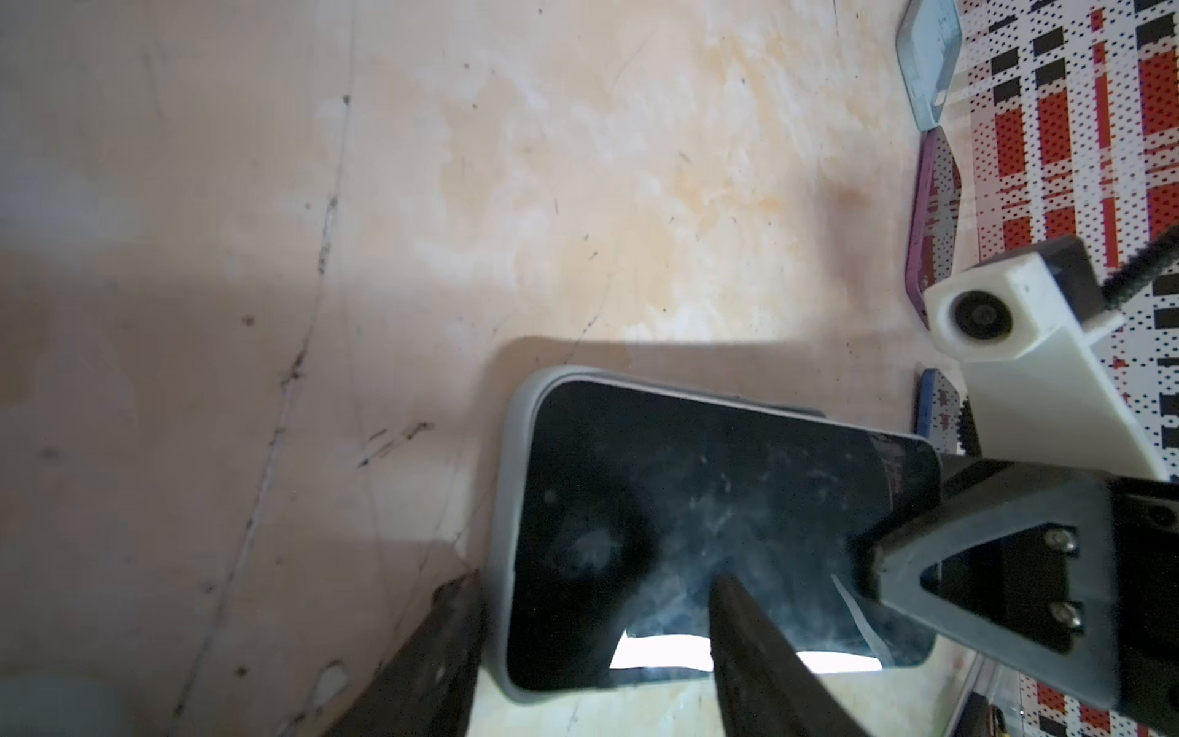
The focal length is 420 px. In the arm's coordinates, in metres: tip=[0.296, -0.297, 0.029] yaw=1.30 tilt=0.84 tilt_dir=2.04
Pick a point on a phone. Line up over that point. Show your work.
Phone: at (702, 510)
Spot straight below the gripper: (580, 595)
Gap right in the picture ≈ 0.037 m
Gap up in the picture ≈ 0.014 m
Picture right, in the arm's axes = (cos(yaw), sin(yaw)) = (cos(1.30), sin(1.30)) = (0.267, 0.964)
Picture up, in the arm's axes = (-sin(yaw), cos(yaw)) = (-0.964, 0.267)
Move = gap right * picture right + gap up * picture up = 0.037 * (0.267, 0.964) + 0.014 * (-0.964, 0.267) = (-0.004, 0.039) m
Target = tip + move = (0.296, -0.297) + (-0.004, 0.039) = (0.292, -0.258) m
Length of the move = sqrt((-0.004)^2 + 0.039^2) = 0.039 m
Already lined up (within 0.02 m)? 0.039 >= 0.02, so no
